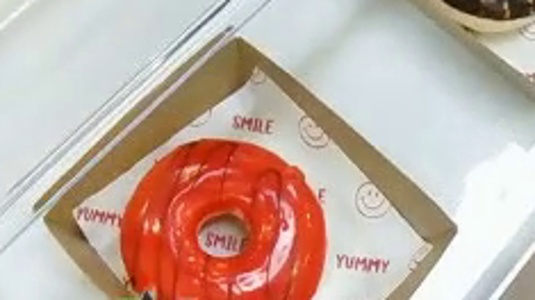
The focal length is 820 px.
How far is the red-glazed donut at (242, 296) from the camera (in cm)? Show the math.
True size ≈ 9.1 cm
Opposite edges: (121, 239), (324, 239)
Size in pixels = 324 − 121 = 203 px
Depth = focal length × true size ÷ size in pixels = 820 × 9.1 ÷ 203 = 36.8 cm
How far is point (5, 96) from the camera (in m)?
0.226
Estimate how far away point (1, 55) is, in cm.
23.3
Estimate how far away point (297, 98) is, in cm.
40.5
